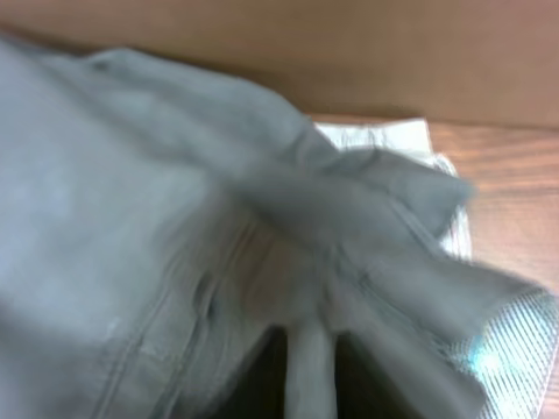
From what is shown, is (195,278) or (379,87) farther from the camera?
(379,87)

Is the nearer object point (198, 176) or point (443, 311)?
point (443, 311)

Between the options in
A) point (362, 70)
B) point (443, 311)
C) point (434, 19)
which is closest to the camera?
point (443, 311)

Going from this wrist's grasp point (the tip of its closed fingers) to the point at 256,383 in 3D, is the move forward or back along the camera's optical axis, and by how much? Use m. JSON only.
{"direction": "back", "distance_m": 0.030}

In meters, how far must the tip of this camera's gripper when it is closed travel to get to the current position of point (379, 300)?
0.039

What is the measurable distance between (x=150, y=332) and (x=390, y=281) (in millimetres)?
105

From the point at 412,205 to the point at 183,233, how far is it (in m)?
0.091

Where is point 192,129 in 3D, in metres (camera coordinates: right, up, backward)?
(-0.035, 0.032, -0.156)

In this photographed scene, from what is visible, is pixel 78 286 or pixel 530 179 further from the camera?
pixel 530 179

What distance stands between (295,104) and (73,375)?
179 millimetres

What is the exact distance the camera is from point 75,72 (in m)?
0.168

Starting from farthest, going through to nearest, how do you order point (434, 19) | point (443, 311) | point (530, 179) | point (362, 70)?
point (530, 179) → point (362, 70) → point (434, 19) → point (443, 311)

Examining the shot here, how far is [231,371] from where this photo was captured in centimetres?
16.0

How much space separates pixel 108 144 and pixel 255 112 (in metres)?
0.060

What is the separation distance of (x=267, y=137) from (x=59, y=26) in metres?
0.113

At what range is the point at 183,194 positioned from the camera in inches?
5.85

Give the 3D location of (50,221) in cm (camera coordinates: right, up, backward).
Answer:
(-9.4, -0.5, -16.4)

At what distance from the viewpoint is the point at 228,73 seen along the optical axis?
0.207 metres

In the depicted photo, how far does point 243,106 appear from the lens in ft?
0.552

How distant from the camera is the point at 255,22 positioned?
0.158 meters

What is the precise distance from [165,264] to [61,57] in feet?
0.336

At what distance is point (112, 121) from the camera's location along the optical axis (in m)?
0.156

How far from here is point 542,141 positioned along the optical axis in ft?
0.725

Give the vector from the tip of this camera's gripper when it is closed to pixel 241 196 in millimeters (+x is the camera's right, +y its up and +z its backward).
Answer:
(-22, 39, -58)

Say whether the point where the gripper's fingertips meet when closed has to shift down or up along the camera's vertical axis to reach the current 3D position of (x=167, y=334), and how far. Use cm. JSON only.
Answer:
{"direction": "down", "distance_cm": 1.9}

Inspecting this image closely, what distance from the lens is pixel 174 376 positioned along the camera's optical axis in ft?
0.537

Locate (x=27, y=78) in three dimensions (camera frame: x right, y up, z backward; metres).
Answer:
(-0.102, 0.053, -0.162)
